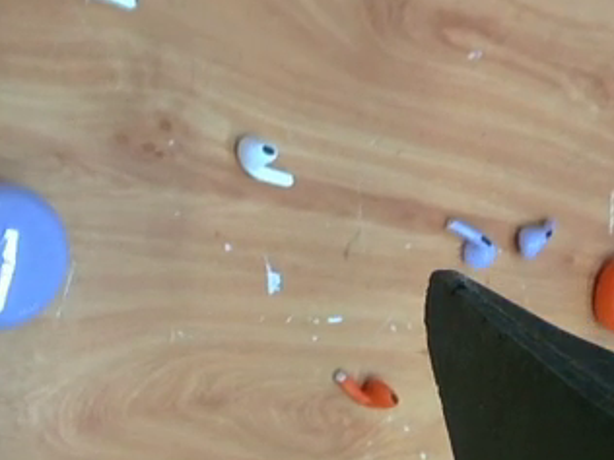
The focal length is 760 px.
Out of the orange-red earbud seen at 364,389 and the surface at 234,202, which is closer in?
surface at 234,202
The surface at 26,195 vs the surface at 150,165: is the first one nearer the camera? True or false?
true
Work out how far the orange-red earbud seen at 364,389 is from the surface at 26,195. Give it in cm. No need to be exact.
19
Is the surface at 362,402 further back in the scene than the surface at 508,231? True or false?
false
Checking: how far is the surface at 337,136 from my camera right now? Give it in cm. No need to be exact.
34
